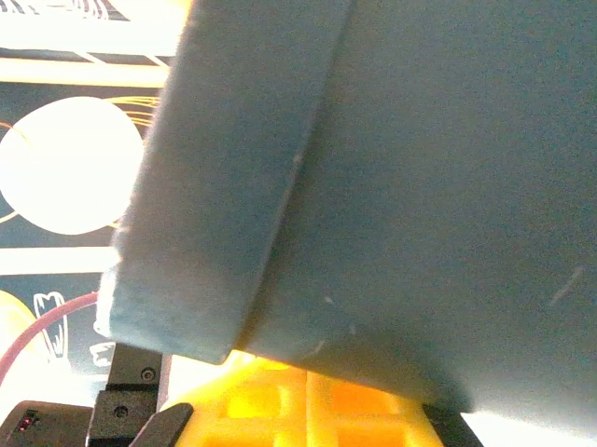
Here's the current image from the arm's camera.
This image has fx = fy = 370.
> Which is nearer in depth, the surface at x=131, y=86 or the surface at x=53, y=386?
surface at x=53, y=386
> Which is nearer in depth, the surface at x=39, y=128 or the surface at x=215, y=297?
surface at x=215, y=297
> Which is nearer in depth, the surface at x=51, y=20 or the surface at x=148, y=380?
surface at x=148, y=380
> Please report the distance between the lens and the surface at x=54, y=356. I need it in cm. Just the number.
60.5
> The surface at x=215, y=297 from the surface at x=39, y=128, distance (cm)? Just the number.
77.4
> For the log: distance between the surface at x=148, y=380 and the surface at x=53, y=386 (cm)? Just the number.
58.3
